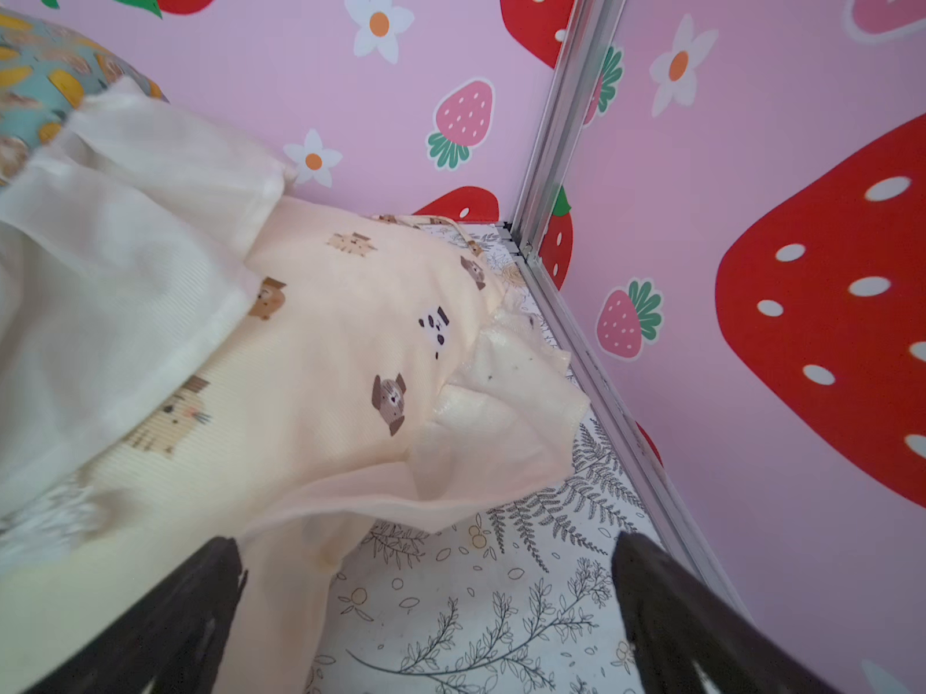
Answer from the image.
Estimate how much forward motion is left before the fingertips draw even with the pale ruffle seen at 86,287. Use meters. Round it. 0.06 m
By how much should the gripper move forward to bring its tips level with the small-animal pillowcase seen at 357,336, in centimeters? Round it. 11 cm
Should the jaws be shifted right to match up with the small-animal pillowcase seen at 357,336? no
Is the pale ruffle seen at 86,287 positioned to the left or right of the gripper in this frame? left
